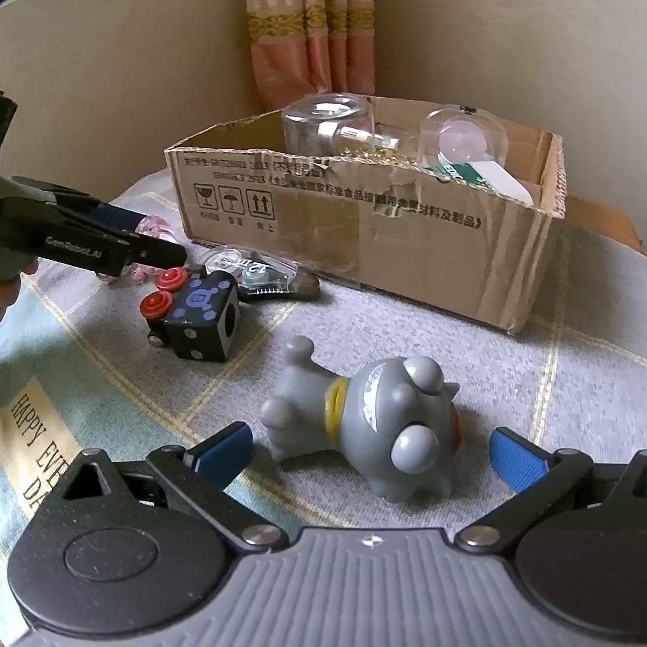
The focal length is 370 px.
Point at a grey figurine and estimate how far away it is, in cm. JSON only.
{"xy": [391, 418], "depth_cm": 10.9}
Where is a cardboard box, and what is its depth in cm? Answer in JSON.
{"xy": [452, 246], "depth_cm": 17.2}
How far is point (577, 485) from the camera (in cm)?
7.3
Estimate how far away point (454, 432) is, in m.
0.12
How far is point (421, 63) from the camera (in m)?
0.71
